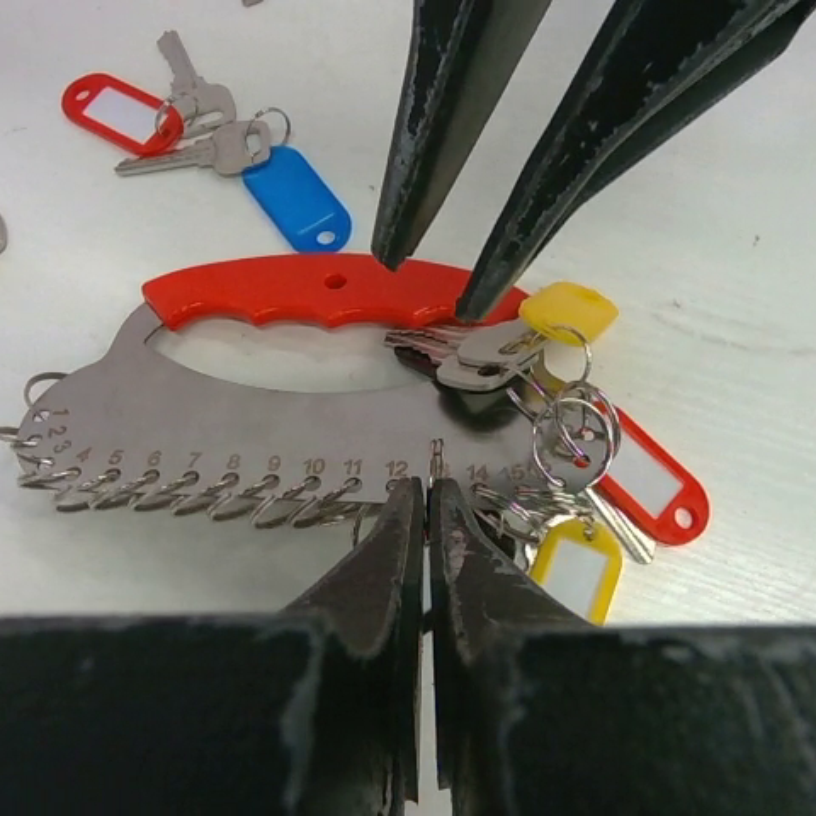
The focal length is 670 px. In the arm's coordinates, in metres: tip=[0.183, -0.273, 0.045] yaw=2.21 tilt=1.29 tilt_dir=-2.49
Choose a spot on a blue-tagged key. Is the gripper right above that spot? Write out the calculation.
Blue-tagged key: pixel (286, 186)
Spot straight below the gripper: (431, 529)
Offset right in the picture ≈ -0.048 m
Offset up in the picture ≈ 0.114 m
Picture right, in the arm's axes = (cos(yaw), sin(yaw)) = (cos(2.21), sin(2.21)) = (-0.597, 0.803)
Picture up, in the arm's axes = (-sin(yaw), cos(yaw)) = (-0.803, -0.597)
Move = offset right × picture right + offset up × picture up = -0.048 × (-0.597, 0.803) + 0.114 × (-0.803, -0.597) = (-0.063, -0.107) m
New position = tip + move = (0.183, -0.273) + (-0.063, -0.107) = (0.120, -0.380) m
Length of the move = √((-0.063)² + (-0.107)²) = 0.124 m
Lined up (within 0.02 m)? 0.124 ≥ 0.02, so no
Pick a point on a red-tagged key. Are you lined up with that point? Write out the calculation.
Red-tagged key: pixel (101, 102)
Spot straight below the gripper: (431, 529)
Offset right in the picture ≈ -0.117 m
Offset up in the picture ≈ 0.151 m
Picture right, in the arm's axes = (cos(yaw), sin(yaw)) = (cos(2.21), sin(2.21)) = (-0.597, 0.803)
Picture up, in the arm's axes = (-sin(yaw), cos(yaw)) = (-0.803, -0.597)
Move = offset right × picture right + offset up × picture up = -0.117 × (-0.597, 0.803) + 0.151 × (-0.803, -0.597) = (-0.051, -0.184) m
New position = tip + move = (0.183, -0.273) + (-0.051, -0.184) = (0.132, -0.457) m
Length of the move = √((-0.051)² + (-0.184)²) = 0.191 m
Lined up (within 0.02 m)? 0.191 ≥ 0.02, so no
